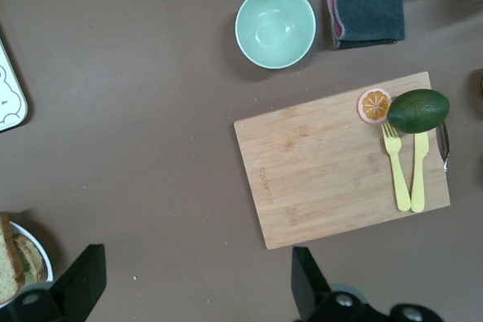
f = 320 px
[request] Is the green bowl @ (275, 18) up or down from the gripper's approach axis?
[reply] Up.
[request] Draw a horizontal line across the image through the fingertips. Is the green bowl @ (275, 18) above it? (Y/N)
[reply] Y.
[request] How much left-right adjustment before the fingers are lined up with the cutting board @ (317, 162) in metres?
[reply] Right: 0.18 m.
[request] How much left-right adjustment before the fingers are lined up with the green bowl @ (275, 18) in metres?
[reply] Right: 0.10 m.
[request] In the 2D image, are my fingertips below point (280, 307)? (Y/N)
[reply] N.
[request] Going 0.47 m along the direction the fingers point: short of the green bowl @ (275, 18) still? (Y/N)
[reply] N.
